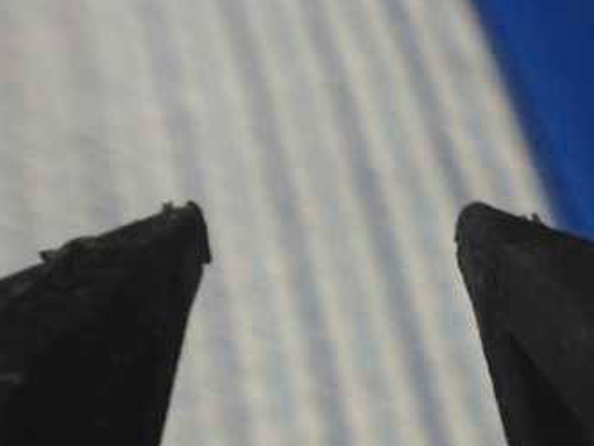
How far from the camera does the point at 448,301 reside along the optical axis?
1.174 ft

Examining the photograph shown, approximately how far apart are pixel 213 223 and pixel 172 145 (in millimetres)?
32

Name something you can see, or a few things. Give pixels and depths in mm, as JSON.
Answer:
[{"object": "towel", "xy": [126, 8], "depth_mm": 412}]

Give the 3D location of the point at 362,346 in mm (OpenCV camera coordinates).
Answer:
(20, 37, 352)

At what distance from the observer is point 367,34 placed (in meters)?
0.40

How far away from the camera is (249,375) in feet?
1.15

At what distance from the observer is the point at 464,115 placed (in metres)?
0.39

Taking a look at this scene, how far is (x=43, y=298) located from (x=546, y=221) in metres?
0.28

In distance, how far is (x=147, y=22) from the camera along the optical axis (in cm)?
40.9

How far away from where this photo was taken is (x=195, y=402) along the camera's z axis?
1.136 ft

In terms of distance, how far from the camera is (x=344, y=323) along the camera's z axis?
356 millimetres

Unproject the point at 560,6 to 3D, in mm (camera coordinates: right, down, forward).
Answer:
(93, -77, 407)

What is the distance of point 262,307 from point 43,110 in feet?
0.34

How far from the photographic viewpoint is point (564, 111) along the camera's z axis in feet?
1.27

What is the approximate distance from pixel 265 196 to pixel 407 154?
4.9 centimetres
